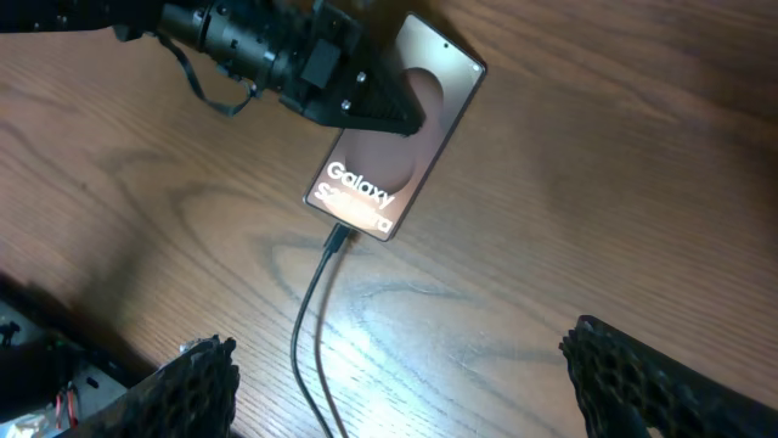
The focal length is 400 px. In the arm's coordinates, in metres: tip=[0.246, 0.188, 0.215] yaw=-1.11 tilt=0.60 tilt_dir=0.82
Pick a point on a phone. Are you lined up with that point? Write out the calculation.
Phone: pixel (377, 166)
Going straight down, the gripper lands at: (453, 298)
Gap right in the image ≈ -0.057 m
Gap up in the image ≈ 0.105 m
Image right, in the arm's axes = (cos(yaw), sin(yaw)) = (cos(-1.11), sin(-1.11)) = (0.445, -0.896)
Image up, in the arm's axes = (-sin(yaw), cos(yaw)) = (0.896, 0.445)
Move = gap right × image right + gap up × image up = -0.057 × (0.445, -0.896) + 0.105 × (0.896, 0.445) = (0.069, 0.098) m
Target = tip + move = (0.246, 0.188) + (0.069, 0.098) = (0.315, 0.286) m
Distance to move = √(0.069² + 0.098²) = 0.120 m
Lined up (within 0.02 m)? 0.120 ≥ 0.02, so no
